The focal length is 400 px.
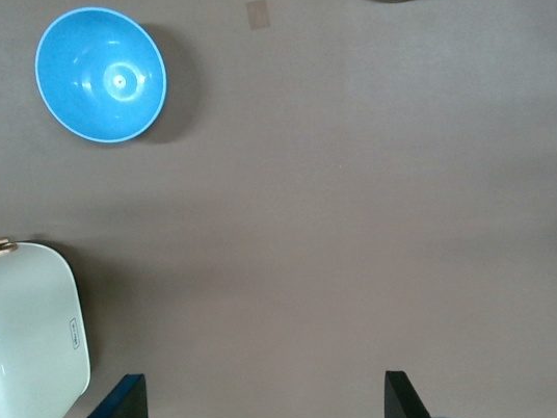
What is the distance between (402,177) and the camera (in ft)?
1.686

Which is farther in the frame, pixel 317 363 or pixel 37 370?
pixel 317 363

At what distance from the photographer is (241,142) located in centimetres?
50.5

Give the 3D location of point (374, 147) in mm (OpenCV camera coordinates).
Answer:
(121, -77, 506)

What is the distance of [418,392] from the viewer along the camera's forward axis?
1.913 ft

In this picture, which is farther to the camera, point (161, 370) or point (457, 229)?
point (161, 370)

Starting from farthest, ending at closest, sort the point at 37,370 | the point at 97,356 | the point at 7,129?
the point at 97,356 > the point at 7,129 > the point at 37,370

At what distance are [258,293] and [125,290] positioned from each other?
0.590 ft

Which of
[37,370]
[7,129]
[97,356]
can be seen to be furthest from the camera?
[97,356]

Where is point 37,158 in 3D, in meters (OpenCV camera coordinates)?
(-0.297, -0.062, 0.509)

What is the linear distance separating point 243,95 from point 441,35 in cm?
24.5

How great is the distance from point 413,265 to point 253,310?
228 mm

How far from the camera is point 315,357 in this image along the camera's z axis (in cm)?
57.0

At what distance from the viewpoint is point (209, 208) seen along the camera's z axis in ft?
1.714

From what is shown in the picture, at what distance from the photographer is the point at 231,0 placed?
0.471 metres

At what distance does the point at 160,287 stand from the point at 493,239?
45.5 cm

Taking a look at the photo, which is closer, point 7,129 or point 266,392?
point 7,129

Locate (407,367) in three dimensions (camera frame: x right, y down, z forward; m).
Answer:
(0.190, 0.233, 0.574)

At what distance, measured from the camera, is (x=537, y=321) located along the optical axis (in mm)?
559

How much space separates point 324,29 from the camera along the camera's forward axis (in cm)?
47.7

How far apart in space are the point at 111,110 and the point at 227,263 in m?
0.233

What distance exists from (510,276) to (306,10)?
440 millimetres

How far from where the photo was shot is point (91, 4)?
47.4 centimetres
